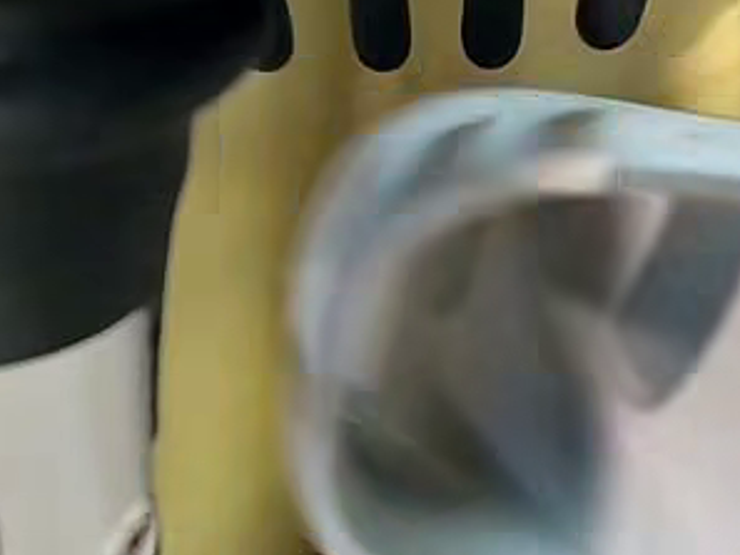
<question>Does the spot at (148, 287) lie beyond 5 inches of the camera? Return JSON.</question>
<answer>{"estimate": false}</answer>
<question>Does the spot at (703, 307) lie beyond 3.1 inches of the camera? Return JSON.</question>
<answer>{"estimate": true}</answer>
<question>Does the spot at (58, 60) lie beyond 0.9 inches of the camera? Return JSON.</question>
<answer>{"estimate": true}</answer>
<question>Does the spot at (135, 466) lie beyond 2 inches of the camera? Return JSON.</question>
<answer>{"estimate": true}</answer>
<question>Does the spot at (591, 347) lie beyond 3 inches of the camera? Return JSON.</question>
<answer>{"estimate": true}</answer>
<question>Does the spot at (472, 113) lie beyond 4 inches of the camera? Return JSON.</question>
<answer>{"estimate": true}</answer>
